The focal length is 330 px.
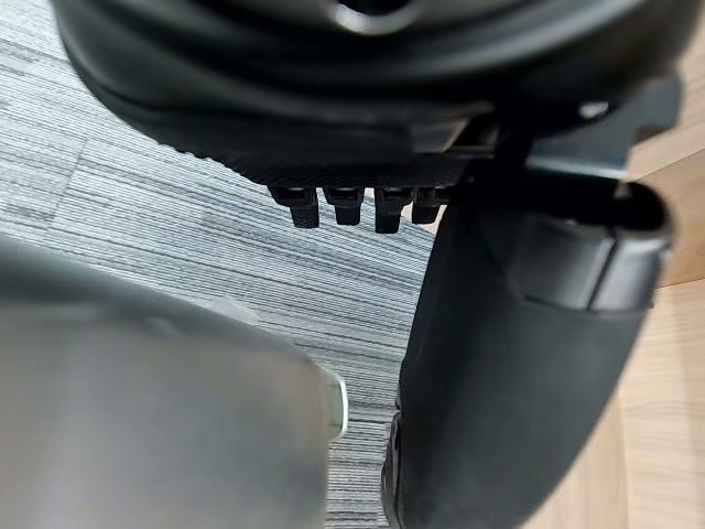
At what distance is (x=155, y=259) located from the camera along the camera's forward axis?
42.3 cm

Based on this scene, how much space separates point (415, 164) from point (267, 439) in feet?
0.326

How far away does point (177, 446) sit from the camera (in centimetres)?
9.5

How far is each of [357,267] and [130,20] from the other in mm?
505

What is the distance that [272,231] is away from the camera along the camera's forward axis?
1.624ft

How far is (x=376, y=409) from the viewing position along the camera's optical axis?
1.635 ft

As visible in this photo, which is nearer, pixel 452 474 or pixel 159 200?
pixel 452 474

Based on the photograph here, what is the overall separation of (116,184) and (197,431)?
454 mm

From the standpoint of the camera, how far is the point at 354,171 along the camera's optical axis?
2.58 inches

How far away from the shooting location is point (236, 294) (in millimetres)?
454

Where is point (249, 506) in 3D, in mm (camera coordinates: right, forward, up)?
(-36, 102, -70)

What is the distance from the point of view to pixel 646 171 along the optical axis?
34.8 centimetres

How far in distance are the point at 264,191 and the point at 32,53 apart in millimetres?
334

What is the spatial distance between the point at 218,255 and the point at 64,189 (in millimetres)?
188

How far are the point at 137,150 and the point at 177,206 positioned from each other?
0.090m

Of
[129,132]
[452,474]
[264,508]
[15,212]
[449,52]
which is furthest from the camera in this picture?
[129,132]

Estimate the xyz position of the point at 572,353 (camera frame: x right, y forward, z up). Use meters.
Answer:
(0.029, 0.047, -0.011)

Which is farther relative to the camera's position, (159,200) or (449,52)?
(159,200)

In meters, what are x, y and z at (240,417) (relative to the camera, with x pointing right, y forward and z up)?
(-0.041, 0.107, -0.045)

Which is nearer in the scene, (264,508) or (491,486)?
(491,486)

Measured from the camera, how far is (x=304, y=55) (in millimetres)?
39

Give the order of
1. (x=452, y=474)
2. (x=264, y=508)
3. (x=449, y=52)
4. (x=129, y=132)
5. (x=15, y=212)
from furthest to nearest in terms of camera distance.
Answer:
(x=129, y=132), (x=15, y=212), (x=264, y=508), (x=452, y=474), (x=449, y=52)

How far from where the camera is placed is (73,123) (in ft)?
1.366
